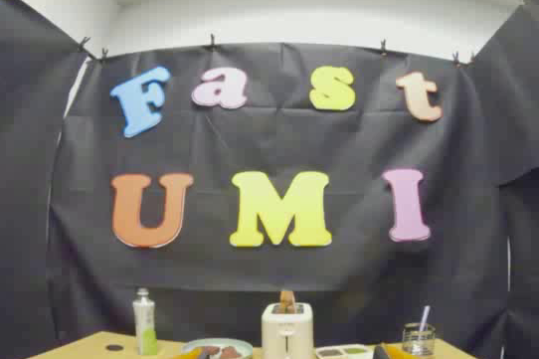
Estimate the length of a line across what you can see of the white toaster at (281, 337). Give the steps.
Actual size ≈ 11.8 cm
Edge pixels: (261, 338), (312, 336)
Size in pixels = √((312 - 261)² + (338 - 336)²) = 51 px
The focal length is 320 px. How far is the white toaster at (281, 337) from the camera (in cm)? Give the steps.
Depth = focal length × actual size / size in pixels = 320 × 11.8 / 51 = 74.0 cm
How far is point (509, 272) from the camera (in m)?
1.02
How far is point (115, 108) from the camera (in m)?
1.10
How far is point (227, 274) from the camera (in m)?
1.01
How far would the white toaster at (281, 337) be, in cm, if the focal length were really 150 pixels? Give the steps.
Depth = focal length × actual size / size in pixels = 150 × 11.8 / 51 = 34.7 cm
